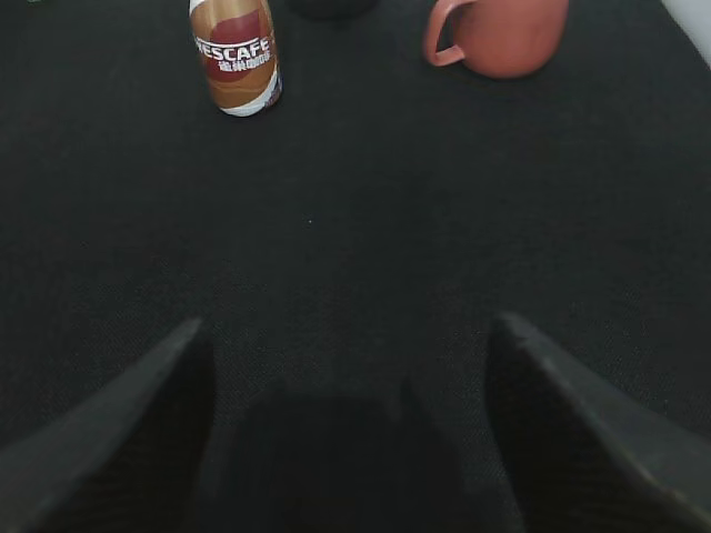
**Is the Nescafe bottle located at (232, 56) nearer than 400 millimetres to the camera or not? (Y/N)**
Y

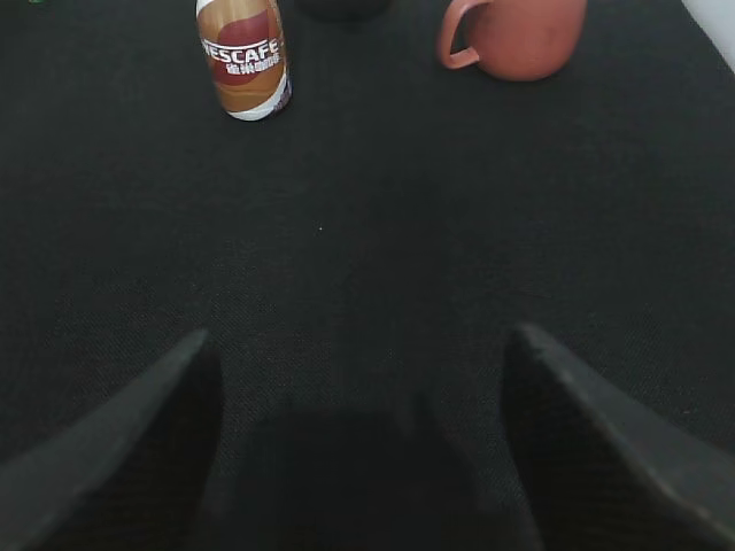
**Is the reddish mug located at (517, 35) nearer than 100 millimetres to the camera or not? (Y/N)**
N

